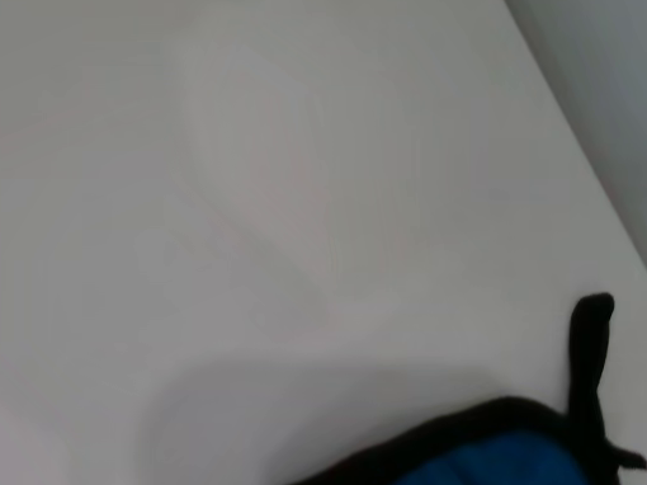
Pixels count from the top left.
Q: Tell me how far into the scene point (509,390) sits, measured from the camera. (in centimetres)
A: about 21.8 centimetres
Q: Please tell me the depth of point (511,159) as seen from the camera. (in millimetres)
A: about 241 millimetres
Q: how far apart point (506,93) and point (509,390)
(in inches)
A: about 3.8 inches
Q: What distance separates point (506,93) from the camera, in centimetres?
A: about 24.9 centimetres
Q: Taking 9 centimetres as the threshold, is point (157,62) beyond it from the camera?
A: yes
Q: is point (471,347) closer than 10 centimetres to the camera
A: no
